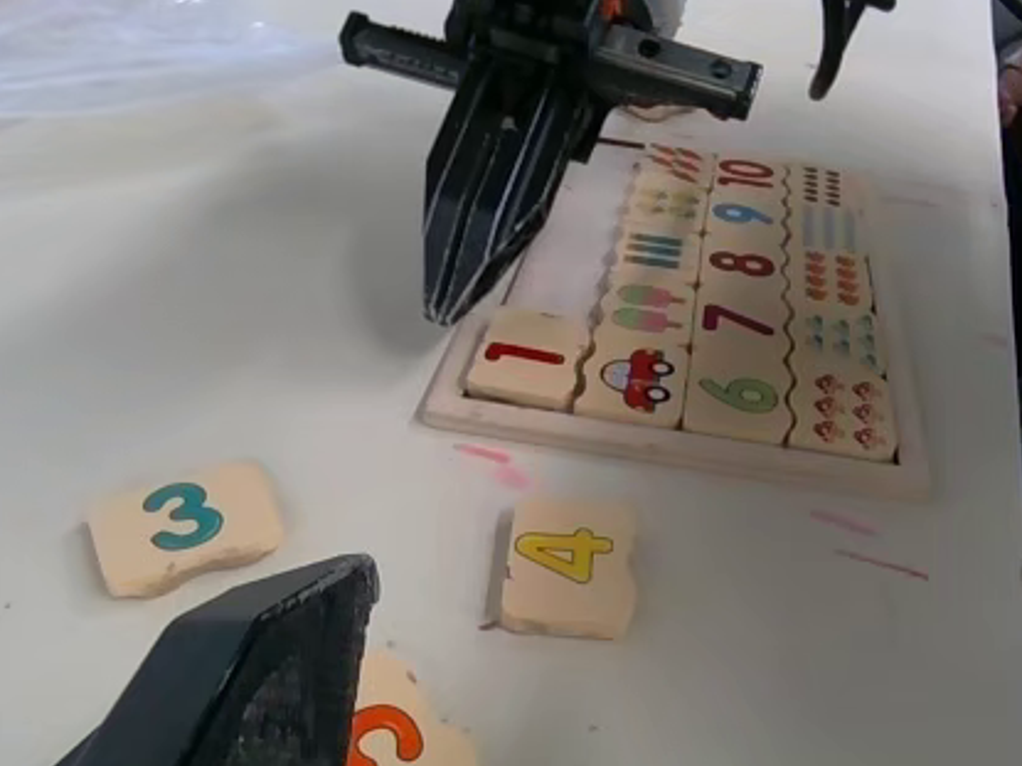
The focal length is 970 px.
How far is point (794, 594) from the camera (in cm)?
21.6
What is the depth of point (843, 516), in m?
0.237
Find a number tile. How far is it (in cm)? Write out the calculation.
Position in the image: (188, 525)
Opposite edges: (96, 556), (275, 503)
Apparent size = sqrt((275 - 96)^2 + (556 - 503)^2) = 187 px
Real size ≈ 3.7 cm
Depth = focal length * real size / apparent size = 970 * 3.7 / 187 = 19.2 cm
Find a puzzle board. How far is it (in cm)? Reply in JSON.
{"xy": [698, 316], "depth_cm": 28.8}
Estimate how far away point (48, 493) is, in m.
0.213
